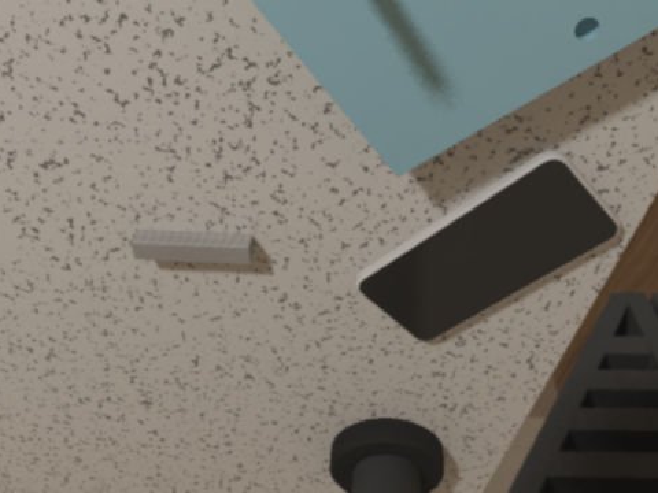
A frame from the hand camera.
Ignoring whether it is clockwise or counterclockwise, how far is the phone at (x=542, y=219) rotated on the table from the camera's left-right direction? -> About 44 deg.
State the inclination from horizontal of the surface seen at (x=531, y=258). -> About 0 deg.
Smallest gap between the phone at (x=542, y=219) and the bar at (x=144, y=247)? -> About 0.066 m.
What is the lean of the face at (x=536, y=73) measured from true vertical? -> About 90 deg.
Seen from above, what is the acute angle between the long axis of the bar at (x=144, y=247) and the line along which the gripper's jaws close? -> About 1 deg.
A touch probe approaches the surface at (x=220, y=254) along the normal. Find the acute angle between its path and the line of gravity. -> About 2 deg.
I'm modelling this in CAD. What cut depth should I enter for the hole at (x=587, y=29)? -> About 0.007 m.
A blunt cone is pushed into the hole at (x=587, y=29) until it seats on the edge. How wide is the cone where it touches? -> About 0.011 m.
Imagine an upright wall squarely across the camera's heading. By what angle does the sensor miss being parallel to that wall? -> About 50 deg.
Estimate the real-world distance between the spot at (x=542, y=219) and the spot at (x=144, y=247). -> About 0.232 m.
